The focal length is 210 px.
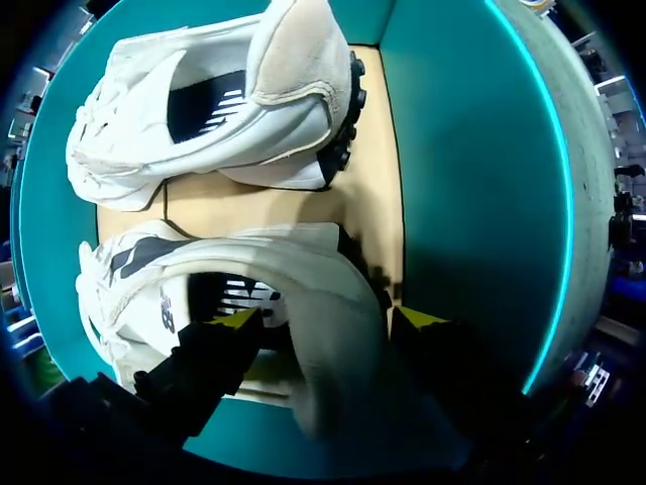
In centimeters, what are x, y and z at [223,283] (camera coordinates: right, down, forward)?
(-6.3, 3.1, 11.7)

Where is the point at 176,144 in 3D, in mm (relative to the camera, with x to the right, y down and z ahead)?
(-62, -36, 66)

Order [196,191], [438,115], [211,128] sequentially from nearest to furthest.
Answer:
[438,115]
[211,128]
[196,191]

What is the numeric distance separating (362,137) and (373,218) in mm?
65

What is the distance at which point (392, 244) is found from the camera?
16.4cm

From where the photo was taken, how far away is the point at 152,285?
3.26 inches

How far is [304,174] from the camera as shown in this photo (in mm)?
133

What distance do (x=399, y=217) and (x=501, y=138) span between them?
0.371 feet

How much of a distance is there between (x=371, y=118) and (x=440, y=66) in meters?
0.09

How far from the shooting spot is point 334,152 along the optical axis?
0.13 meters

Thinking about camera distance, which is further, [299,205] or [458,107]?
[299,205]

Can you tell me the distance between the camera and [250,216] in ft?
0.52

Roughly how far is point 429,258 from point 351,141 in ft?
0.34

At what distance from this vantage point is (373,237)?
16.3cm

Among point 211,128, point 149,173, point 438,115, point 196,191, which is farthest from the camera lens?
point 196,191

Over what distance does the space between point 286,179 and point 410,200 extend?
87 millimetres

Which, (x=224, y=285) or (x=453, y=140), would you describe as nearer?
(x=453, y=140)

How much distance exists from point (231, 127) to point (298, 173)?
6.9cm

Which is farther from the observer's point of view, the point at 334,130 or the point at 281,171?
the point at 281,171

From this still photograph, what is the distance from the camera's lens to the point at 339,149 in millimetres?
128

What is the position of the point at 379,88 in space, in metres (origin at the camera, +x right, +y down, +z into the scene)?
(0.045, -0.127, 0.154)

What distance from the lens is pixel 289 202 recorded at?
0.16 meters

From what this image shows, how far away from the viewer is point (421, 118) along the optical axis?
10.9 centimetres
